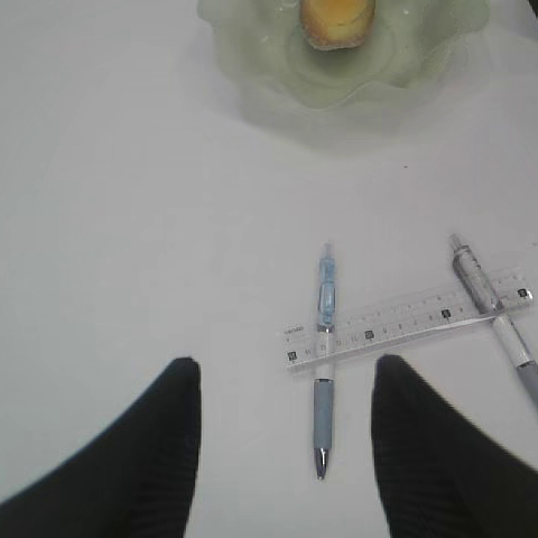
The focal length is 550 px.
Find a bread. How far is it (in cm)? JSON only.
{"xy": [335, 21], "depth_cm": 40.8}
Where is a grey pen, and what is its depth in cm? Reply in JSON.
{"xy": [511, 343], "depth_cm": 33.7}
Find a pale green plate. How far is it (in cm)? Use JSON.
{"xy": [262, 79], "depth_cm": 44.9}
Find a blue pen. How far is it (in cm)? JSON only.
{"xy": [324, 348], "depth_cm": 34.4}
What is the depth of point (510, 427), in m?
0.324
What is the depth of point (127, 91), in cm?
47.6
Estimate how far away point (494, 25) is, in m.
0.467
